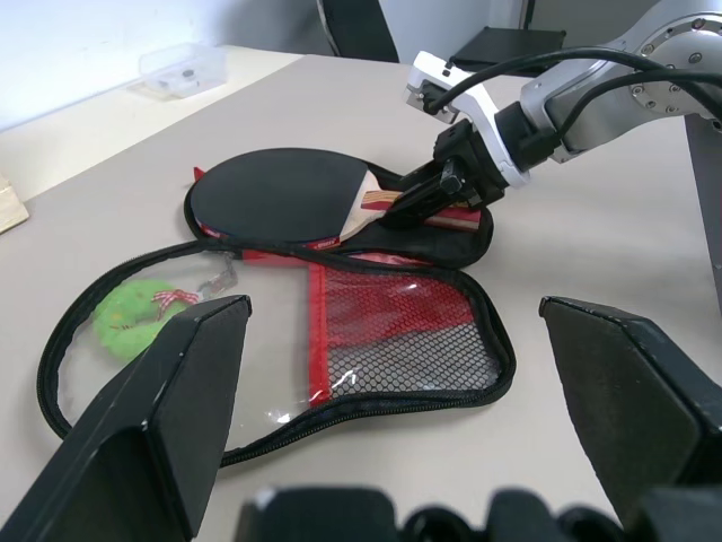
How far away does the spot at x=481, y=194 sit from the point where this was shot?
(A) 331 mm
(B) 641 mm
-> A
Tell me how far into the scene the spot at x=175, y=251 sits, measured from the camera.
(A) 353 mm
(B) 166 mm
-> A
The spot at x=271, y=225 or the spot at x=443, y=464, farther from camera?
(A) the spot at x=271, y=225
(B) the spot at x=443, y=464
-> A
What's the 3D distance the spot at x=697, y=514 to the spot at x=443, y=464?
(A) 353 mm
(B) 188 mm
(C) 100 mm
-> B
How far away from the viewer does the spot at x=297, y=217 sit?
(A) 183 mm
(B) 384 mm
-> B
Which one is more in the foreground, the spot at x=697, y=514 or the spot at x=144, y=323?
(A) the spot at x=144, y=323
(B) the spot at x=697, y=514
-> B
